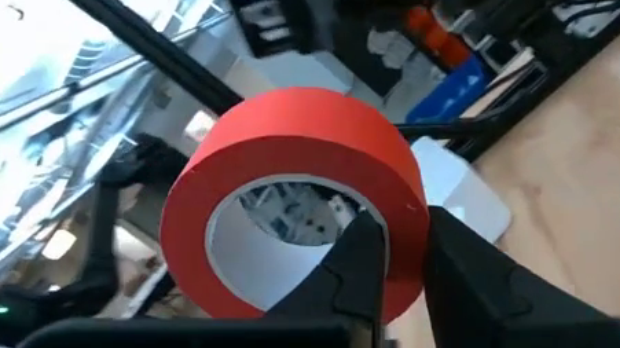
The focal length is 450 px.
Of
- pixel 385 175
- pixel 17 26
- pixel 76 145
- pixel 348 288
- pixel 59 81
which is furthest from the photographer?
pixel 76 145

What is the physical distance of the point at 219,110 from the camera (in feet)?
2.113

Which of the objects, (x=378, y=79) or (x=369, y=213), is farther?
(x=378, y=79)

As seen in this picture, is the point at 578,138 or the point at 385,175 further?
the point at 578,138

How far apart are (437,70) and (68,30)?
10.883 ft

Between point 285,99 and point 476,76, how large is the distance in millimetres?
2344

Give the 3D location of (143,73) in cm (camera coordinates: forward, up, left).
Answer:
(479.1, 105.4, 172.0)

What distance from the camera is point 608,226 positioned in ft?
1.136

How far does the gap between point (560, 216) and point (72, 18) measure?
4.568 m

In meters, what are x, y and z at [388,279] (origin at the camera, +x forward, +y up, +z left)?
(0.099, -0.024, -0.018)

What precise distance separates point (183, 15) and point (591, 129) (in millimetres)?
4553

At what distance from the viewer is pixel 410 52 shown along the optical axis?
8.469 feet

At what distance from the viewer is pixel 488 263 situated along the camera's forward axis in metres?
0.073

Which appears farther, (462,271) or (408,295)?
(408,295)

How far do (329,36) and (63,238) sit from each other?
5.521m

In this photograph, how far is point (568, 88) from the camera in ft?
1.723

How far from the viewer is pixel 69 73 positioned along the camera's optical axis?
4186 mm

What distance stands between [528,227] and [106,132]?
16.692 feet

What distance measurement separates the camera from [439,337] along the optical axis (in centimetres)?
8.9

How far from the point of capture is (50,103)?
408.8 cm

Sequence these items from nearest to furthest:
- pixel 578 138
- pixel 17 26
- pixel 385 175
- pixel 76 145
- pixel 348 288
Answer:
pixel 348 288
pixel 385 175
pixel 578 138
pixel 17 26
pixel 76 145

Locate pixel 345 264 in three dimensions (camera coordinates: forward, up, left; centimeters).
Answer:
(7.5, -1.5, -0.6)

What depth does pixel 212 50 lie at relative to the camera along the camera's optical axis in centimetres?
465.6
